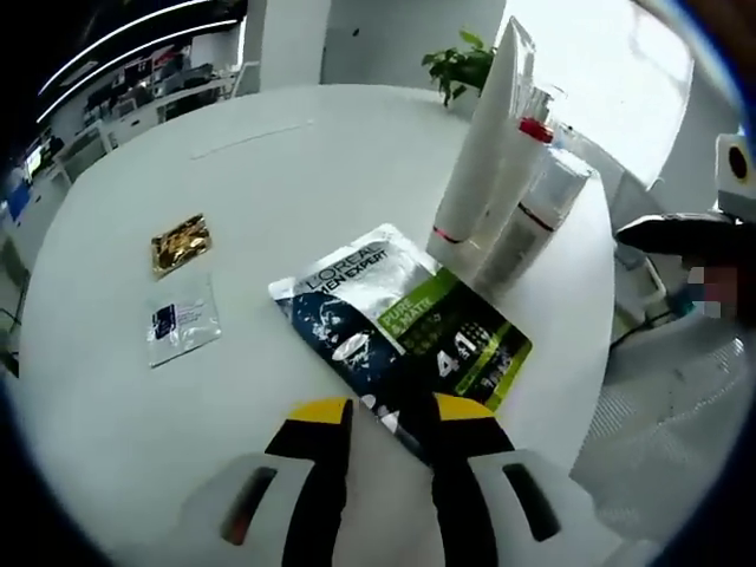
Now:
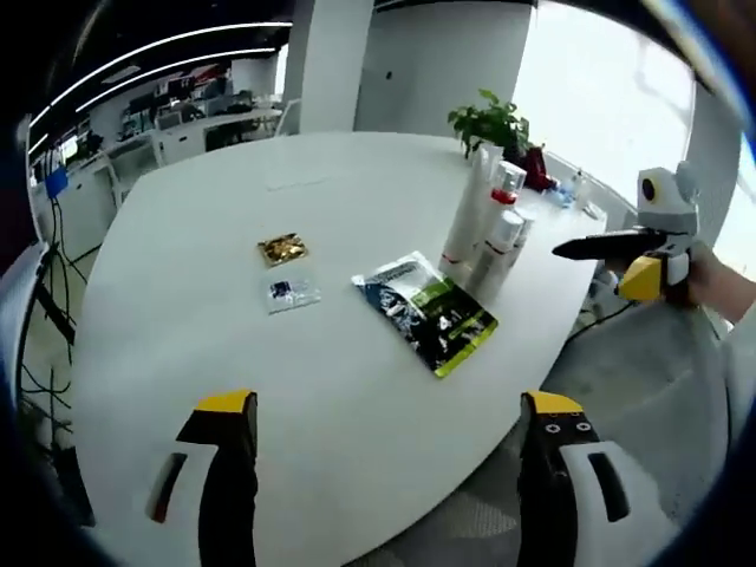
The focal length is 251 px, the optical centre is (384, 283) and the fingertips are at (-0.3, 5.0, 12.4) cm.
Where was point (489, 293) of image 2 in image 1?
[514, 292]
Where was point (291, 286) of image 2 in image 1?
[177, 313]
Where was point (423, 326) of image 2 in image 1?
[401, 376]
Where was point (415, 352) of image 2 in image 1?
[393, 437]
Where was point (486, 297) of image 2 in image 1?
[511, 300]
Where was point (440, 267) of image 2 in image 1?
[429, 248]
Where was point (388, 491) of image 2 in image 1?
out of view
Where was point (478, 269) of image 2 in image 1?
[502, 256]
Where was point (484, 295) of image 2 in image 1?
[509, 298]
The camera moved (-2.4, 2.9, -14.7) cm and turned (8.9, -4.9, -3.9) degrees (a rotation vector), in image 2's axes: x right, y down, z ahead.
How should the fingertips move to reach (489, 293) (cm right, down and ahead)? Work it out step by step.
Match in image 1: (514, 292)
Lens distortion: small
Corrected for the turn = (514, 292) rotated by (-8.9, 4.9, 3.9) degrees = (543, 343)
Disparity in x = 543 - 489 = 54 px
Pixels from centre = 543 - 384 = 159 px
Depth = (focal length * move right - pixels from centre * move ahead) / disparity = (251 * (-2.4) - 159 * (-14.7)) / 54 = (-602.4 - (-2337.3)) / 54 = 1734.9 / 54 = 32.1 cm
Right of the camera: about 14.4 cm
Down from the camera: about 1.4 cm
From the fingertips = (right, down, depth) - fingertips = (14.4, 1.4, 32.1) - (-0.3, 5.0, 12.4) = (14.7, -3.6, 19.7) cm
Between the fingers? no
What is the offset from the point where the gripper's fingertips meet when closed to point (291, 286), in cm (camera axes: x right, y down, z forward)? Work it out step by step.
Match in image 1: (177, 313)
Lens distortion: too large to triangulate
Estimated depth: about 29.0 cm
Right of the camera: about -11.3 cm
Down from the camera: about 0.3 cm
From the fingertips = (right, down, depth) - fingertips = (-11.3, 0.3, 29.0) - (-0.3, 5.0, 12.4) = (-11.0, -4.7, 16.6) cm
Between the fingers? no
